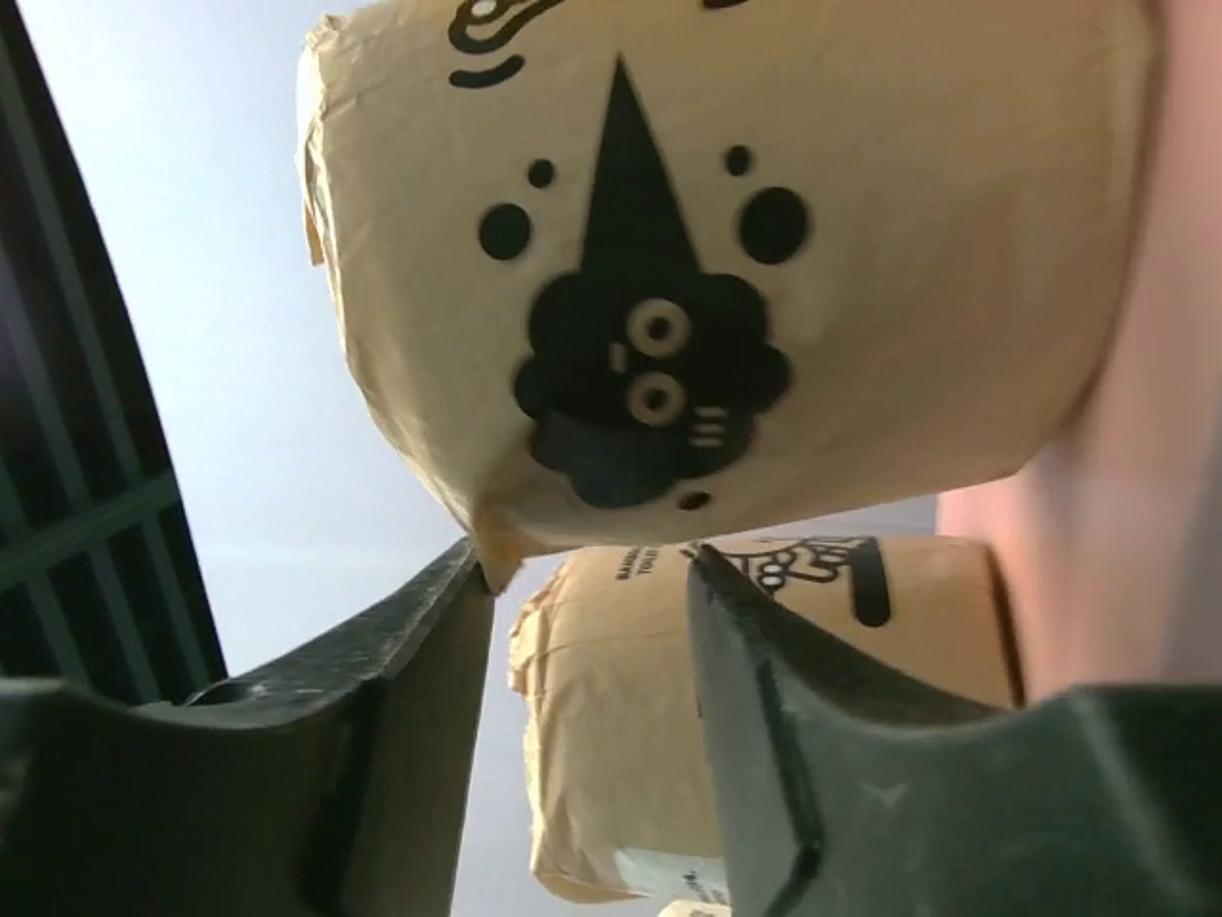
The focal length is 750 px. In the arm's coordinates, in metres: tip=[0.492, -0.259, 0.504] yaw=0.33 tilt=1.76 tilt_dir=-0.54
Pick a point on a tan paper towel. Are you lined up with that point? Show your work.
Tan paper towel: pixel (690, 268)
Going straight down, the gripper lands at: (1091, 580)
Offset right in the picture ≈ -0.036 m
Offset up in the picture ≈ -0.048 m (measured parallel to the ground, though from here the point appears above the landing spot)
Picture right, in the arm's axes = (cos(yaw), sin(yaw)) = (cos(0.33), sin(0.33)) = (0.946, 0.324)
Picture up, in the arm's axes = (-sin(yaw), cos(yaw)) = (-0.324, 0.946)
Move = offset right · picture right + offset up · picture up = -0.036 · (0.946, 0.324) + (-0.048) · (-0.324, 0.946) = (-0.019, -0.057) m
Goal = tip + move = (0.492, -0.259) + (-0.019, -0.057) = (0.473, -0.316) m
Length of the move = √((-0.019)² + (-0.057)²) = 0.060 m
Lined up (within 0.02 m)? 0.060 ≥ 0.02, so no
